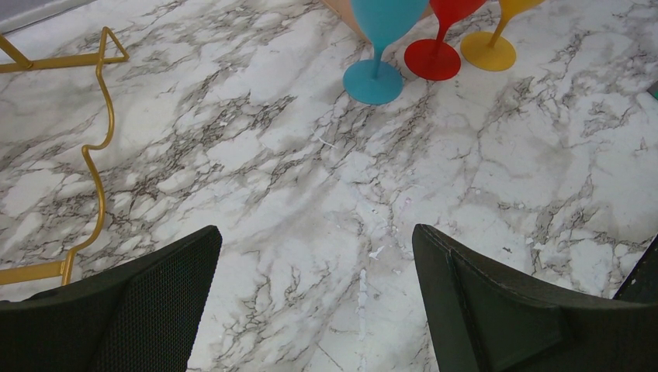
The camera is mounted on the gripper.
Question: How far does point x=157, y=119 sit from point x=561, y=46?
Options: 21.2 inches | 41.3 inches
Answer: 21.2 inches

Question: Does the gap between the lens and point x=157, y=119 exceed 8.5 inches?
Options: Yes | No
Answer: Yes

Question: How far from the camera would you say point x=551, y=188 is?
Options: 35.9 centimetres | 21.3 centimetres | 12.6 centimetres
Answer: 35.9 centimetres

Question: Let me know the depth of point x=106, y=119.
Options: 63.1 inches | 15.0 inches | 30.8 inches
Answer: 15.0 inches

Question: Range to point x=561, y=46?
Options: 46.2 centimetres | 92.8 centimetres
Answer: 46.2 centimetres

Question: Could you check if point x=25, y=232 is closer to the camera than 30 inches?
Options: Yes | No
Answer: Yes

